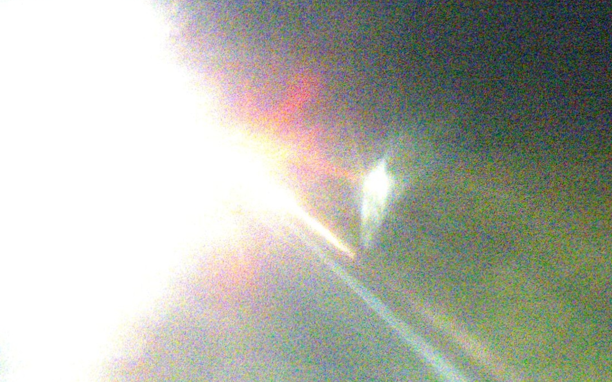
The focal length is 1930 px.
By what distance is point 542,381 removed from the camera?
37.7ft

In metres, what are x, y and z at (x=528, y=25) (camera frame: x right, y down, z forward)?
(4.57, -3.38, 39.92)

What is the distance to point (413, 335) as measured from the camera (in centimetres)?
1484

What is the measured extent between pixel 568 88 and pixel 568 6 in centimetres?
479

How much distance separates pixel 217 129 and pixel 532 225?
5875 mm

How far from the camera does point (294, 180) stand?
2860 centimetres

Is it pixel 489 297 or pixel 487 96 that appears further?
pixel 487 96

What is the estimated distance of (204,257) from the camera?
92.9 ft

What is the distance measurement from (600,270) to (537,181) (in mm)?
10084

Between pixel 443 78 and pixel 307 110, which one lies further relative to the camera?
pixel 443 78

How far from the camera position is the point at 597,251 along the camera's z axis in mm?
19014

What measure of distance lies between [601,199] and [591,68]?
39.9 ft

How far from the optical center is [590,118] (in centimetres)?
3375

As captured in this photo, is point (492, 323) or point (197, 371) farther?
point (492, 323)

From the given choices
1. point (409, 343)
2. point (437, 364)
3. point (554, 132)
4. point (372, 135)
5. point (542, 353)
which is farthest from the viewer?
point (554, 132)

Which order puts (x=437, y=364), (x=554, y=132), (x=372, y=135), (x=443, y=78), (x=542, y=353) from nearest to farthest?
(x=542, y=353) < (x=437, y=364) < (x=372, y=135) < (x=554, y=132) < (x=443, y=78)

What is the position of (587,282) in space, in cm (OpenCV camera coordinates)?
(254, 82, 1762)

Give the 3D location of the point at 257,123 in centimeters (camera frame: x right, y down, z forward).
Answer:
(-72, -99, 2836)

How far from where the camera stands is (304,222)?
2844cm

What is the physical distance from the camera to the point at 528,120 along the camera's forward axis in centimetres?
3948

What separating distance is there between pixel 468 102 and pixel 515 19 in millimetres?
12703

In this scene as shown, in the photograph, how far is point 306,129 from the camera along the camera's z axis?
28.3m

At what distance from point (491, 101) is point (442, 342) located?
3083cm
